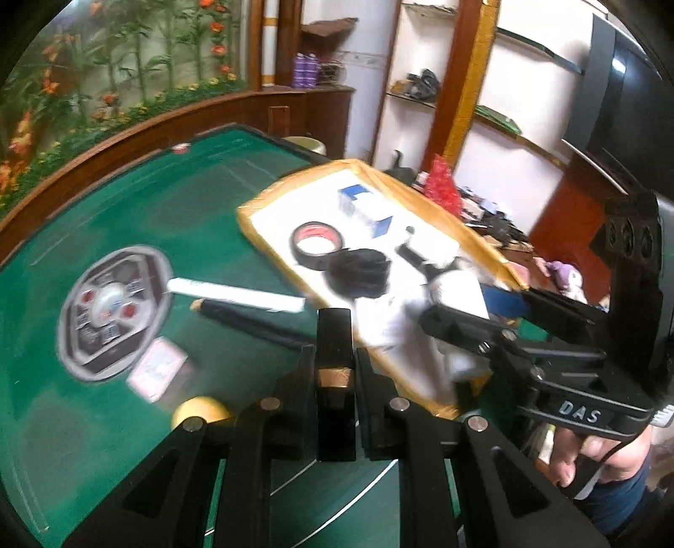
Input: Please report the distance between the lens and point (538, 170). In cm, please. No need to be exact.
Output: About 82 centimeters.
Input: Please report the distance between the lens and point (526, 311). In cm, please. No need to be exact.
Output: About 14 centimeters.
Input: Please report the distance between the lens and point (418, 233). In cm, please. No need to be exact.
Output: About 30 centimeters.
